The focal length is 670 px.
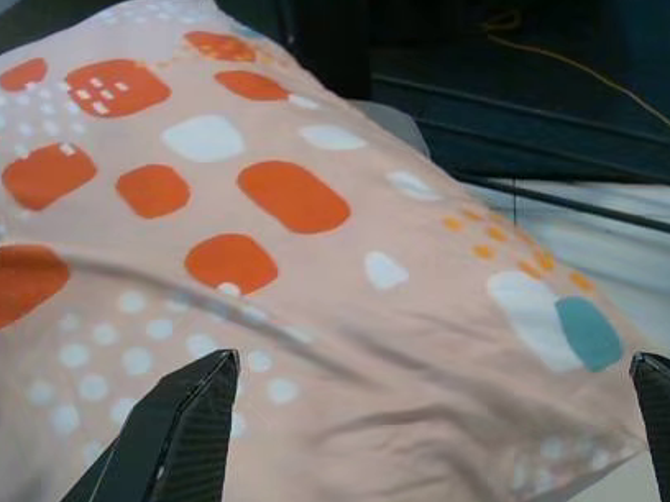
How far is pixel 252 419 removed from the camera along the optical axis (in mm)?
291

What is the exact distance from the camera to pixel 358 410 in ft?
0.97

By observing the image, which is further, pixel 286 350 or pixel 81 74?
pixel 81 74

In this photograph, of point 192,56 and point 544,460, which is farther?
point 192,56

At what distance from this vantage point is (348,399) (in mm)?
301

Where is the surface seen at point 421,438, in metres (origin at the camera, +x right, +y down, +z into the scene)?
(0.038, 0.084, 0.294)

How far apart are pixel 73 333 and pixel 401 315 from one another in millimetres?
157

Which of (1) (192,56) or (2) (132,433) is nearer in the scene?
(2) (132,433)

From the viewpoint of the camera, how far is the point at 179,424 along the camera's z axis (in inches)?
3.49

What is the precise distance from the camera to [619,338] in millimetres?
361

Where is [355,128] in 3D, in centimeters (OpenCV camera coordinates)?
(1.4, -8.3, 46.6)

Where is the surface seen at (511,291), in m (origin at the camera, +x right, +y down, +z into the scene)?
(0.095, 0.022, 0.356)

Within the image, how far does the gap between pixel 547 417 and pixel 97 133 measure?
311mm

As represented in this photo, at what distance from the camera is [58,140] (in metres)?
0.43

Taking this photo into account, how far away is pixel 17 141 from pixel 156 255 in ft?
0.48

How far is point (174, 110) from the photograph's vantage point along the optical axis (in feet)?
1.46

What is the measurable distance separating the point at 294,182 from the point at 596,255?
752 mm

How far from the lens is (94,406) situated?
29.8 centimetres

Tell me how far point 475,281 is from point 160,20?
1.267 feet

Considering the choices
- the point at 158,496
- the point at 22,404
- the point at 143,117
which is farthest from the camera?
the point at 143,117

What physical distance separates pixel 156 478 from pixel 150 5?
62.7 cm

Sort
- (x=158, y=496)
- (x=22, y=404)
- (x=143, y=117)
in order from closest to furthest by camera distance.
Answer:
(x=158, y=496) < (x=22, y=404) < (x=143, y=117)

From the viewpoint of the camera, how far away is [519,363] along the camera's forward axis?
0.33 m
